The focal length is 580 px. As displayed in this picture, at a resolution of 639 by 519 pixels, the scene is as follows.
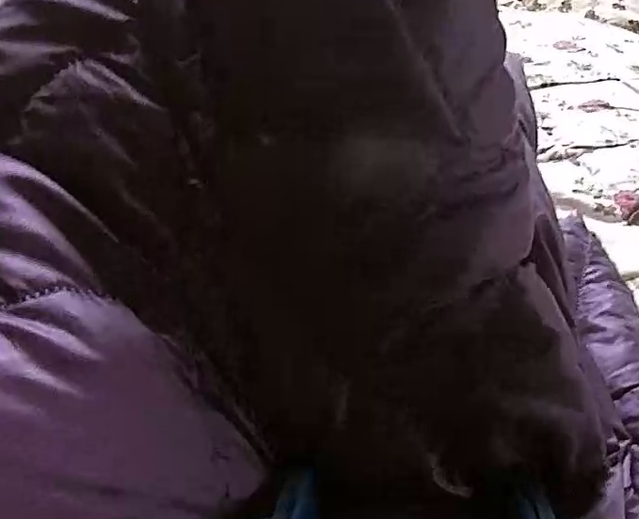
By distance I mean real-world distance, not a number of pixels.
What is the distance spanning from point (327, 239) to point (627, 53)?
443mm

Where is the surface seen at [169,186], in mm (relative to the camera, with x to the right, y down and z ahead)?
(-30, -15, 112)

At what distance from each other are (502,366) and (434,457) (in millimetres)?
22

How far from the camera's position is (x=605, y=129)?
31.9 centimetres

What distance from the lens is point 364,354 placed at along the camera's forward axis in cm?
10.4

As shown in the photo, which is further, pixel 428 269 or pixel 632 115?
pixel 632 115

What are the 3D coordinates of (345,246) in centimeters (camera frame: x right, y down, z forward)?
(0.5, -0.2, 10.2)

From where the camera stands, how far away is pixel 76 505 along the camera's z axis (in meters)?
0.08

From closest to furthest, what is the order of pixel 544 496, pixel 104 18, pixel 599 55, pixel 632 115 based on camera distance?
pixel 544 496 < pixel 104 18 < pixel 632 115 < pixel 599 55

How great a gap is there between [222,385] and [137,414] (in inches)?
0.76

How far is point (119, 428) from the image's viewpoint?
9.1 cm

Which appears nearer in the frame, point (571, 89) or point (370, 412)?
point (370, 412)

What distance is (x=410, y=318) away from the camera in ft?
0.33

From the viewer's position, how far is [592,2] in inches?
29.45

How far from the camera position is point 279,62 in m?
0.10

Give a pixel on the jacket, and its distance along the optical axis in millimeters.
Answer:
(36, 432), 83 millimeters

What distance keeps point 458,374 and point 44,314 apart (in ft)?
0.25

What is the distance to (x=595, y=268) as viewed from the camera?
6.37 inches
